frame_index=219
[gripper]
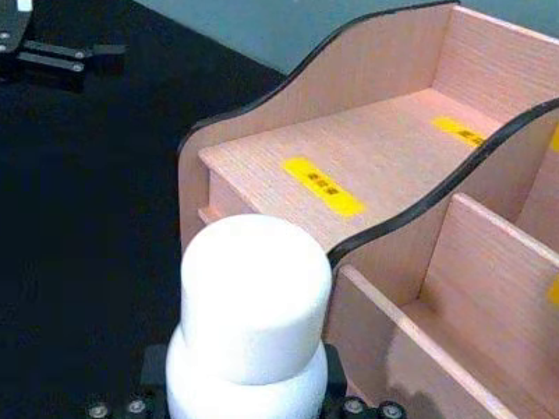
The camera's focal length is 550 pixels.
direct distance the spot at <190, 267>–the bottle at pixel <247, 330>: 0.019 meters
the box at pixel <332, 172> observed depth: 0.275 meters
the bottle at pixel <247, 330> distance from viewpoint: 0.114 meters
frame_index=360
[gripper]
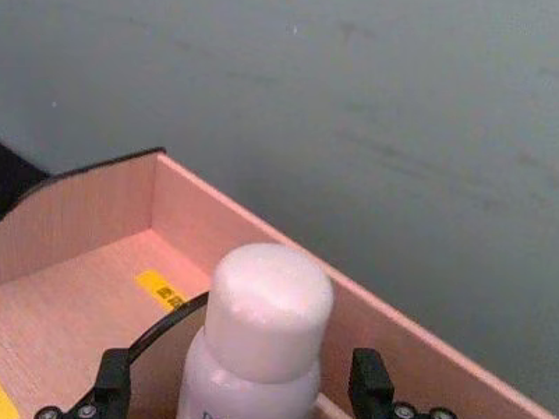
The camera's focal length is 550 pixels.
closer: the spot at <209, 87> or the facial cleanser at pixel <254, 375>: the facial cleanser at pixel <254, 375>
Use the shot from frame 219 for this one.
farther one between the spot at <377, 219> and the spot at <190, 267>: the spot at <377, 219>
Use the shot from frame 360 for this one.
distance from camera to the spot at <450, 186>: 0.308 meters
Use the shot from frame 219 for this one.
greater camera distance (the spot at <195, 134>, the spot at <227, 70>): the spot at <227, 70>
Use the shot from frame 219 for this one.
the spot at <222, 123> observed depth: 0.284 meters
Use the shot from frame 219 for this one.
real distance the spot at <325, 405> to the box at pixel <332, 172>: 0.147 meters
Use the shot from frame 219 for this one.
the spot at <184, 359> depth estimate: 0.133 meters
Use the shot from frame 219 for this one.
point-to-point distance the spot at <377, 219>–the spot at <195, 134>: 0.100 meters
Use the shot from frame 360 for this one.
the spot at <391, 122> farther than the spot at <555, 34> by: 0.059 meters
